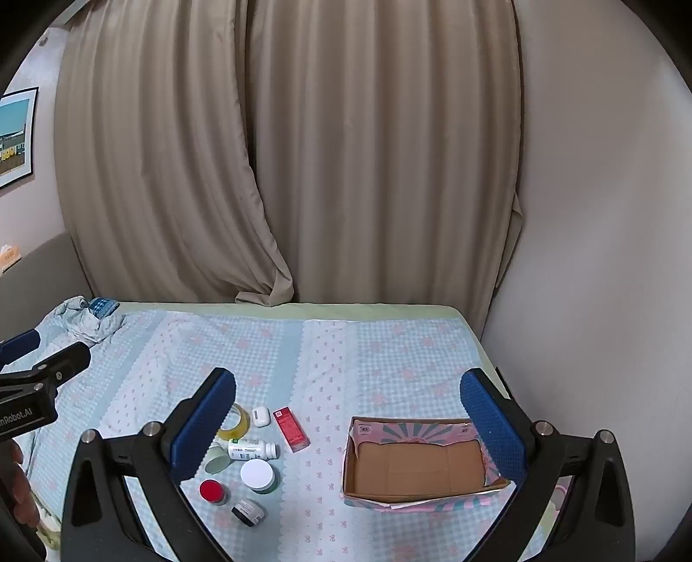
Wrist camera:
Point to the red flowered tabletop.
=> No red flowered tabletop in view.
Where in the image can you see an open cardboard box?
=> 418,465
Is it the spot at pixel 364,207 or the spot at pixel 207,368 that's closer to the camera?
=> The spot at pixel 207,368.
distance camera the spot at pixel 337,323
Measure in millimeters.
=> Roughly 856 millimeters.
